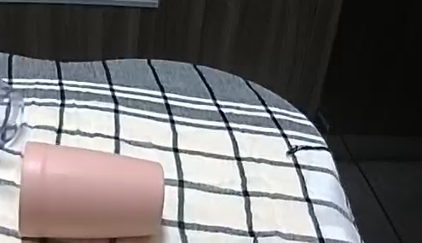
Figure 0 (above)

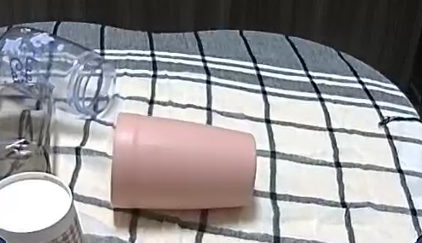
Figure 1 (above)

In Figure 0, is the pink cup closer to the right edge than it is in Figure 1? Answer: no
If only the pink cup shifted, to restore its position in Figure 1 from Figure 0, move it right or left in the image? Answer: right
